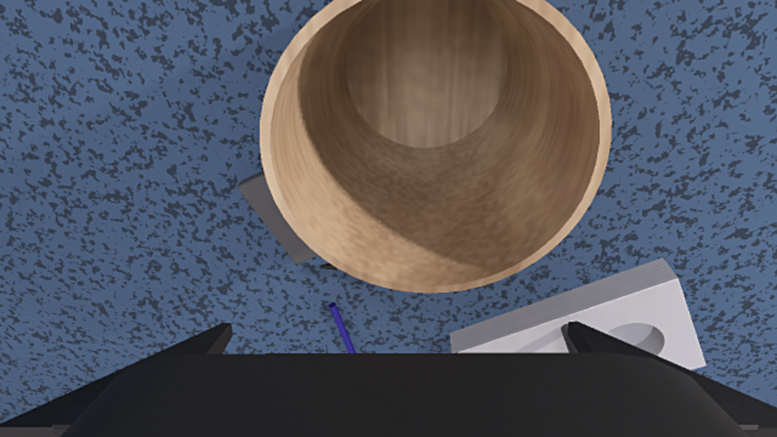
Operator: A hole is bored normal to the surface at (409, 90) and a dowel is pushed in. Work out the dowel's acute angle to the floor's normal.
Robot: 0°
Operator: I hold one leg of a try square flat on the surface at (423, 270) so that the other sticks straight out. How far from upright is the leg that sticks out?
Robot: 89°
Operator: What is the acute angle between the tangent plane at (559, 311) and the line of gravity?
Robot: 1°
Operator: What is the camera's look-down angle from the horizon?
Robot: 57°
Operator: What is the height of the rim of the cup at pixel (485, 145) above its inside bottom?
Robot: 8.6 cm
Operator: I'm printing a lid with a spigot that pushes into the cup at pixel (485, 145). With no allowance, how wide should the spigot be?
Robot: 8.4 cm
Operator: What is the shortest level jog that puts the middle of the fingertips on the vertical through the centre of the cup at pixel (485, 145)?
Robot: 4.0 cm
